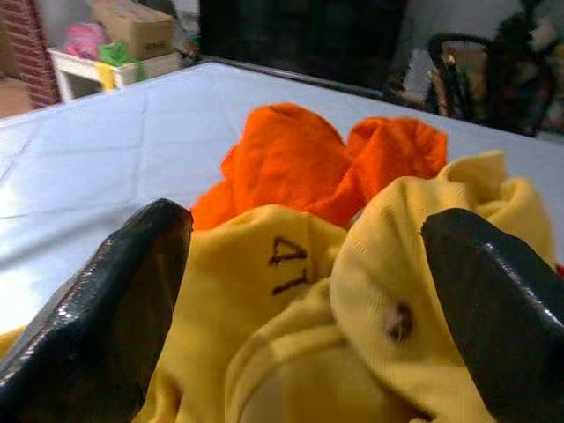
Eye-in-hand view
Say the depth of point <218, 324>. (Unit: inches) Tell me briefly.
Maybe 4.6 inches.
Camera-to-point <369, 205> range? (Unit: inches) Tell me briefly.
Roughly 4.9 inches from the viewpoint.
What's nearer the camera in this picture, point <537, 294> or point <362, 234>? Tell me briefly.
Closer: point <537, 294>
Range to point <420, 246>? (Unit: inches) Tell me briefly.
About 4.3 inches.
